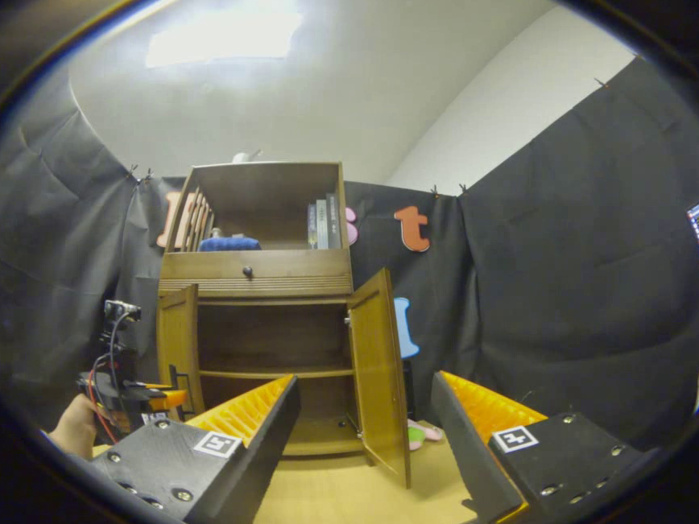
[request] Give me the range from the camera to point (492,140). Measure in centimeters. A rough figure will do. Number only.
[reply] 142
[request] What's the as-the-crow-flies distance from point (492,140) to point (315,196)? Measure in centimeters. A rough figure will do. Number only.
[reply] 134
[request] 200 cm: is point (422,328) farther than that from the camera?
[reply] No
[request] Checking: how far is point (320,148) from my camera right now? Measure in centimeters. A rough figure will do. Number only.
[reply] 256
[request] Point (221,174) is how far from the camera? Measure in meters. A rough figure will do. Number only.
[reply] 0.90
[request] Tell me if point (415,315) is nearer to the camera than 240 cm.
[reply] Yes
